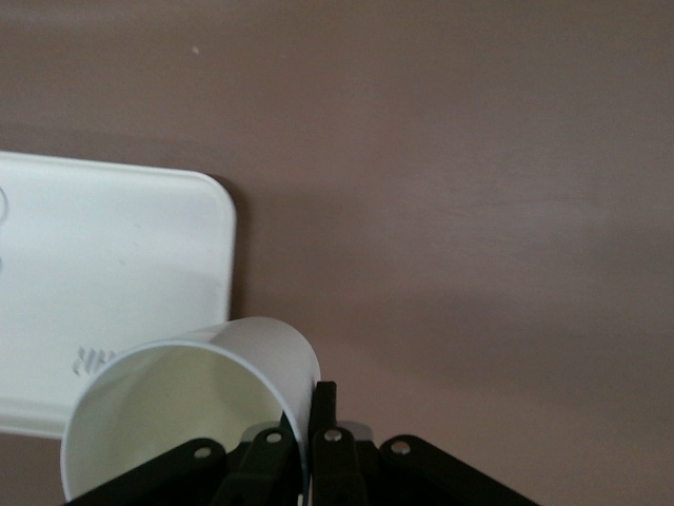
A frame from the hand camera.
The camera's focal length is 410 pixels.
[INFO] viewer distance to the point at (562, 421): 12.5 inches
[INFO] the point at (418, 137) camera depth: 11.7 inches
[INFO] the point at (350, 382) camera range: 12.6 inches
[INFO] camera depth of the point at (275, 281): 12.4 inches
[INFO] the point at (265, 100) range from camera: 11.8 inches
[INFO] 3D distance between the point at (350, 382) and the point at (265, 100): 8.8 inches
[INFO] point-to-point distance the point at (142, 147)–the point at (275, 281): 5.6 inches
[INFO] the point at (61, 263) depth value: 12.5 inches
